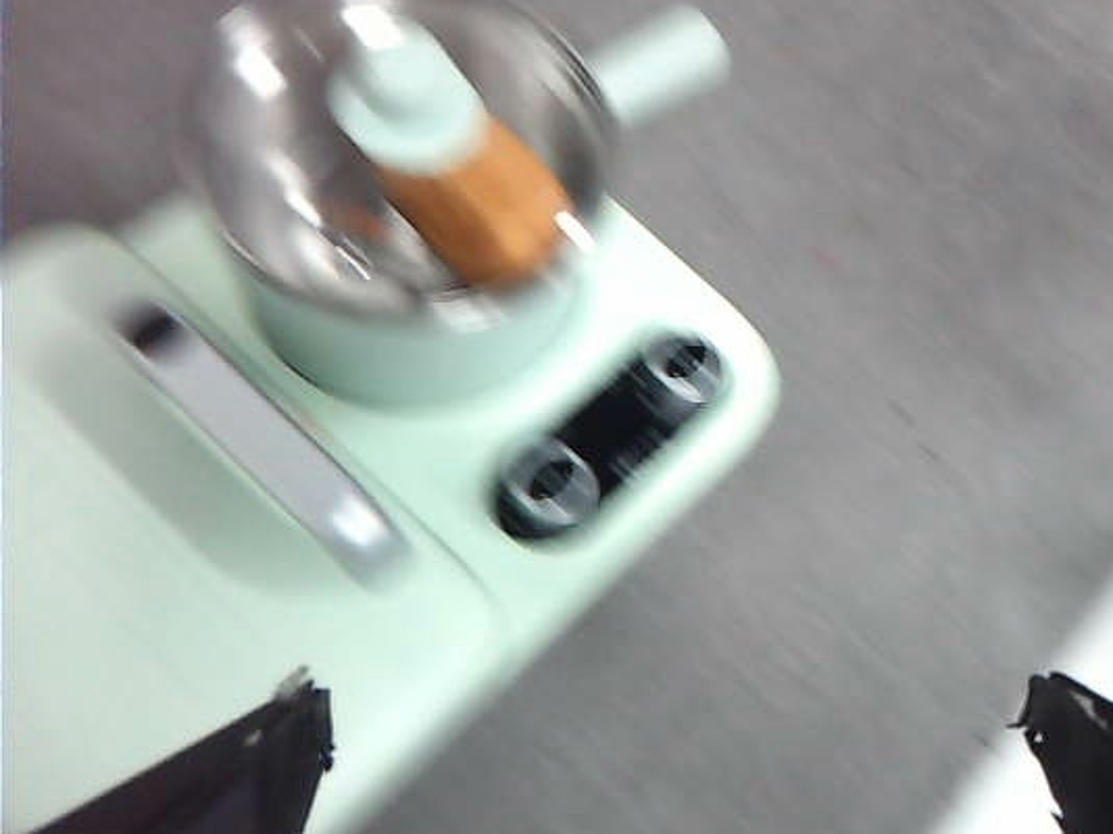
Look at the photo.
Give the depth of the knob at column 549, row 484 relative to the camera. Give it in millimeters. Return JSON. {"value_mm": 401}
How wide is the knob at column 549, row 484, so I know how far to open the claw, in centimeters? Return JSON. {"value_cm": 4.4}
